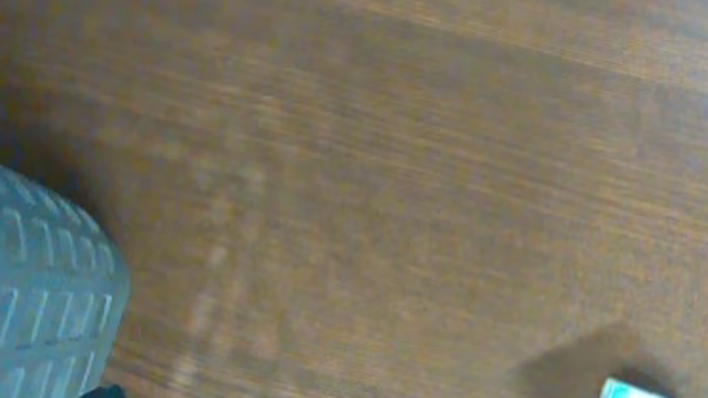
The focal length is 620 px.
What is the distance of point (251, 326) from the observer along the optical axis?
39.2 cm

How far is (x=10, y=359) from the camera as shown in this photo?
27.7cm

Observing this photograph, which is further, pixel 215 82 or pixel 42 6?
pixel 42 6

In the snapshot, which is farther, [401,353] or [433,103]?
[433,103]

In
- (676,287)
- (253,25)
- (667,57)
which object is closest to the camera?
(676,287)

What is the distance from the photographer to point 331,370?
380mm

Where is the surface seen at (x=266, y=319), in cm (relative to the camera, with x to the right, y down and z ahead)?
(-5.2, 7.4, 39.2)

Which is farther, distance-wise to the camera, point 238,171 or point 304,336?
point 238,171

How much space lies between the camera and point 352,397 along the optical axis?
37.6cm

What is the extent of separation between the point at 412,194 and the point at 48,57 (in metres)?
0.27

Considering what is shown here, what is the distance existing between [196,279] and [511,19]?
0.876 ft

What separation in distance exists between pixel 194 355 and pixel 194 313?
0.03 metres

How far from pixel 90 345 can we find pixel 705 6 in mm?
439

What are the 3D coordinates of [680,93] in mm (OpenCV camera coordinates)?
(216, -70, 382)

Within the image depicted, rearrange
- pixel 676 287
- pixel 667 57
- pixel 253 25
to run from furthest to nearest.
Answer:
pixel 253 25 > pixel 667 57 > pixel 676 287

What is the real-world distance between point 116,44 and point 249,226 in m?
0.16

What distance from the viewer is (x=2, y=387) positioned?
10.88 inches

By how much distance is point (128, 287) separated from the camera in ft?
1.33

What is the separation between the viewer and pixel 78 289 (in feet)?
1.06

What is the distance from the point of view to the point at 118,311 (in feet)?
1.29

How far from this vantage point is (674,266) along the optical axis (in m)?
0.36

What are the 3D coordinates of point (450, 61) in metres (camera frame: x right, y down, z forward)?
(0.066, -0.092, 0.408)

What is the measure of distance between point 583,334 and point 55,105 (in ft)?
1.23
